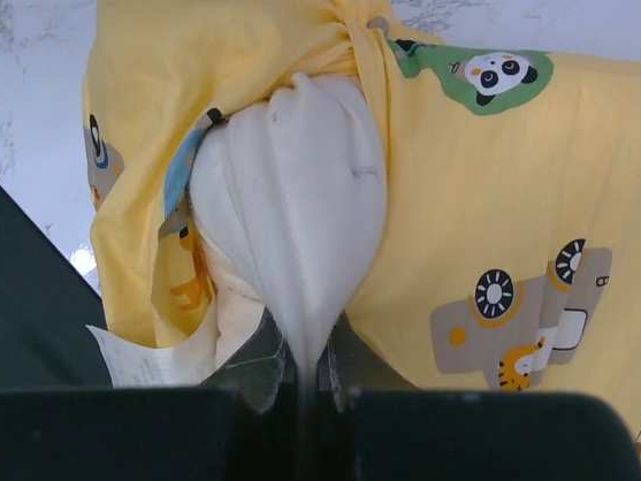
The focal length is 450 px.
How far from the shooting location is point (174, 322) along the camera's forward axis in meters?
0.158

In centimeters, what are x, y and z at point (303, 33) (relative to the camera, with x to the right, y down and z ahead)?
(-0.6, -6.7, 14.6)

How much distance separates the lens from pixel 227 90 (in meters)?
0.136

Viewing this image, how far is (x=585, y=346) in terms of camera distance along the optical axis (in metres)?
0.190

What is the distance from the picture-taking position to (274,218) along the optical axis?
11.1cm

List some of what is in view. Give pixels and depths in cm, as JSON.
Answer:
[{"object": "pillowcase", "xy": [502, 170], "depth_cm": 17.1}, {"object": "cream pillow", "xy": [296, 183], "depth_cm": 11.5}]

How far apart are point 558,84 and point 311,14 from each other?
0.349ft

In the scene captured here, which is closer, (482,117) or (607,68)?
(482,117)

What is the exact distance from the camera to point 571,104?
0.183 meters

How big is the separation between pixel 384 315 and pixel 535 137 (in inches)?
3.61

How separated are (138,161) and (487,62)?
0.462ft

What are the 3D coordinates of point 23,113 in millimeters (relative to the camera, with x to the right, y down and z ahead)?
(-207, -88, 308)

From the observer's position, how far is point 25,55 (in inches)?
12.11

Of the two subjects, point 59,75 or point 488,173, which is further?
point 59,75

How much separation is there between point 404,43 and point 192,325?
0.141 meters

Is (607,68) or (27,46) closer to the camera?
(607,68)

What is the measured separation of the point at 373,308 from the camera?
6.34 inches

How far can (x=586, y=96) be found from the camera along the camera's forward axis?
0.185 meters
